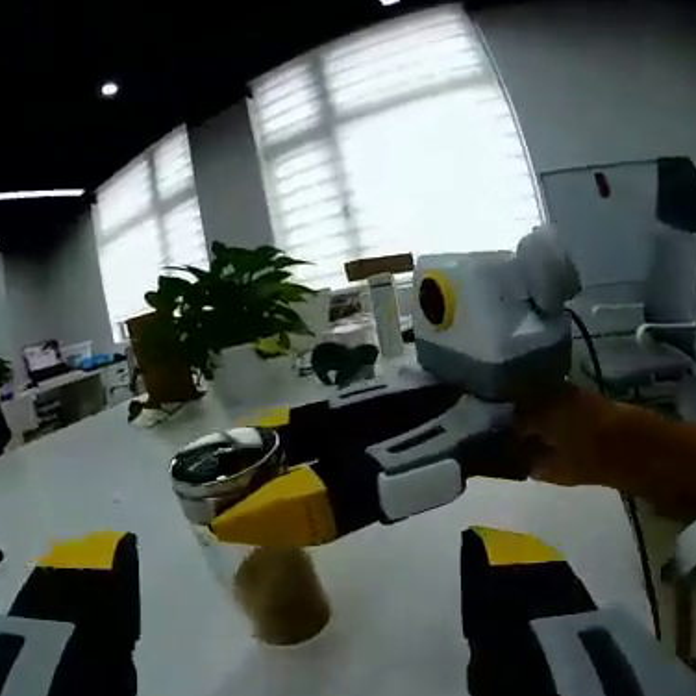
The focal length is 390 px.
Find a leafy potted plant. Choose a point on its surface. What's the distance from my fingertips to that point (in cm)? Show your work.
Where the fingertips would meet: at (294, 514), depth ≈ 12.4 cm
Leafy potted plant: at (226, 313), depth ≈ 84.5 cm
Forward = object depth − fingertip depth = 84.5 − 12.4 = 72.1 cm
Right of the fingertips ≈ -16.5 cm
Down from the fingertips ≈ -16.2 cm
Total distance = √(forward² + right² + down²) = √(72.1² + (-16.5)² + (-16.2)²) = 75.7 cm
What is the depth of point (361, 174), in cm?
220.9
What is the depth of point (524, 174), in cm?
170.9
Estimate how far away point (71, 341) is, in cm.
448.9
